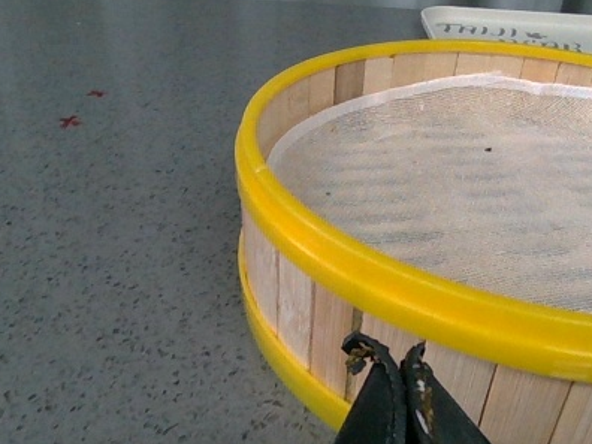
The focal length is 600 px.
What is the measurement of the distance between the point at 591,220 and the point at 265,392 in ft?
0.471

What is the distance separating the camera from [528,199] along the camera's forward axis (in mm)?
242

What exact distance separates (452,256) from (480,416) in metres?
0.074

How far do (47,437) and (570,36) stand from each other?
0.598 m

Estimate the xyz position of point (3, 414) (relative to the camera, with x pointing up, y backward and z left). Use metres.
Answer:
(-0.058, -0.181, 0.088)

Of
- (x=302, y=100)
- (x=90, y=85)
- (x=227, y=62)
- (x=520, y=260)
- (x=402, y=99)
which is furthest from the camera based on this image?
(x=227, y=62)

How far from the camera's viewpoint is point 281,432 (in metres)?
0.176

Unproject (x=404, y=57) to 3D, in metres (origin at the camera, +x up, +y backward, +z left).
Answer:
(0.080, -0.292, -0.053)

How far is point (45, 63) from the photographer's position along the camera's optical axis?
0.458m

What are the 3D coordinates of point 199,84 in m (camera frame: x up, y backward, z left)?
(0.096, -0.428, 0.067)

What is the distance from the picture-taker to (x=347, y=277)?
0.478 ft

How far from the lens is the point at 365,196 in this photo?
0.240 meters

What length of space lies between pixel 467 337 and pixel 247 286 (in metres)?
0.096

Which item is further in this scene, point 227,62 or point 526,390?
point 227,62

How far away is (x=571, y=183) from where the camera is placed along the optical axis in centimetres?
25.5

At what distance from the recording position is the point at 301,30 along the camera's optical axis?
573 mm

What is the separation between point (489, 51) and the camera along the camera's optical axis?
0.976 ft

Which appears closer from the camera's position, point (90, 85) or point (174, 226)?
point (174, 226)

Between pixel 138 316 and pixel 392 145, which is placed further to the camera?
pixel 392 145

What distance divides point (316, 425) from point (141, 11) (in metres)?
0.531

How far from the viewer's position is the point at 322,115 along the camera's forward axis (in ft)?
0.895

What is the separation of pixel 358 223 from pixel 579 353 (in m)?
0.110

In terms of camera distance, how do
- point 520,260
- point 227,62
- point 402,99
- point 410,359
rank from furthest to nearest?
point 227,62 > point 402,99 > point 520,260 > point 410,359
